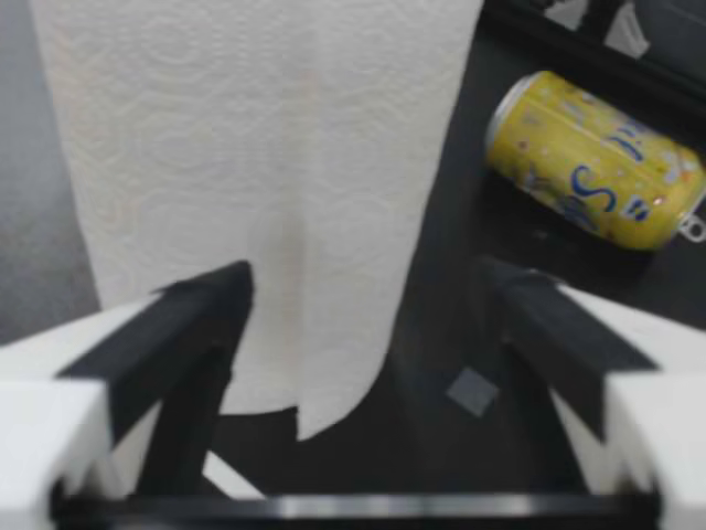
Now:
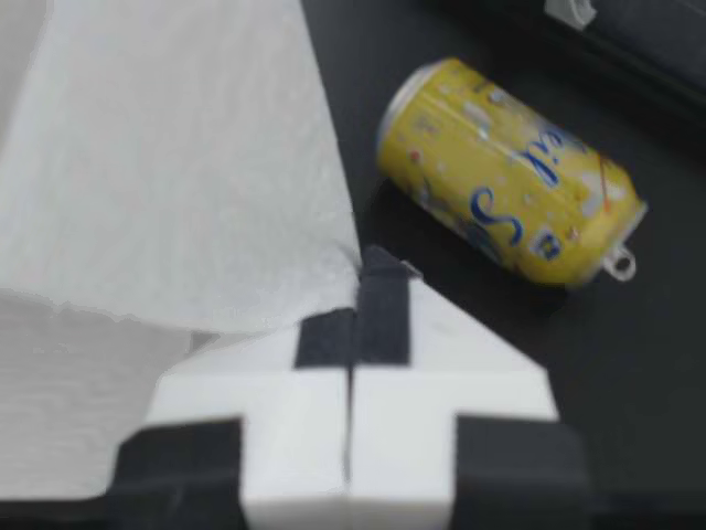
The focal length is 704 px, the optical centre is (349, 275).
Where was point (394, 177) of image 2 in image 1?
[501, 166]
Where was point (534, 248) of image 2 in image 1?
[626, 213]
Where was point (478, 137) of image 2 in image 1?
[574, 127]
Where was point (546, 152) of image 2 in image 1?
[631, 136]
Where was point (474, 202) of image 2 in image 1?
[574, 178]
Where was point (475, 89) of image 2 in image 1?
[569, 92]
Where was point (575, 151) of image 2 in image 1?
[653, 136]
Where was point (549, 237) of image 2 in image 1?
[639, 203]
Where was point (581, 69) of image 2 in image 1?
[639, 90]
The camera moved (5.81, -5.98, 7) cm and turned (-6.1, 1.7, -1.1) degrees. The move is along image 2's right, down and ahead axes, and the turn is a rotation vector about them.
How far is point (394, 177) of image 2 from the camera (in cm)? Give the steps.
Match in image 1: (501, 166)
Lens distortion: small
With the camera's turn undone = (501, 166) rotated by (6.1, -1.7, 1.1) degrees = (485, 91)
Parallax in x = 485 − 394 = 91 px
Pixels from centre = 485 − 349 = 136 px
Depth = (focal length × move right − pixels from centre × move ahead) ÷ parallax = (704 × 5.81 − 136 × 7) ÷ 91 = (4090.24 − 952) ÷ 91 = 3138.24 ÷ 91 = 34.5 cm
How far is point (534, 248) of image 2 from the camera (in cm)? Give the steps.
Match in image 1: (626, 213)
Lens distortion: small
With the camera's turn undone = (626, 213) rotated by (6.1, -1.7, 1.1) degrees = (608, 143)
Parallax in y = 143 − 248 = -105 px
Pixels from centre = 143 − 275 = -132 px
Depth = (focal length × move down − pixels from centre × move ahead) ÷ parallax = (704 × (-5.98) − (-132) × 7) ÷ (-105) = (-4209.92 − (-924)) ÷ (-105) = -3285.92 ÷ (-105) = 31.3 cm
